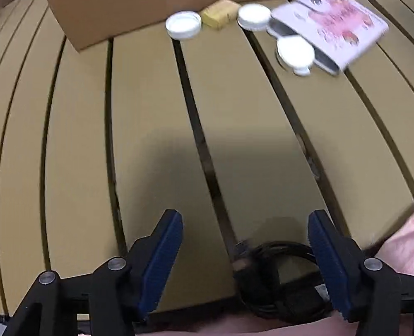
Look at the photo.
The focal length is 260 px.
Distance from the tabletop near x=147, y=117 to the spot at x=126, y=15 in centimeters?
10.3 cm
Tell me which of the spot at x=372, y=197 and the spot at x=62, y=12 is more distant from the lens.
The spot at x=62, y=12
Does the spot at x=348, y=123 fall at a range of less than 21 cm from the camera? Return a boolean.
True
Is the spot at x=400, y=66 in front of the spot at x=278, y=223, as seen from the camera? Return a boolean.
False
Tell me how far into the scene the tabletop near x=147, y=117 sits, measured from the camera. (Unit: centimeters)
16.2 cm
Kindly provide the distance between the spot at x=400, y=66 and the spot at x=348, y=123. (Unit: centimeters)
9.7 cm
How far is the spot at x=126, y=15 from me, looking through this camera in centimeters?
18.4 cm
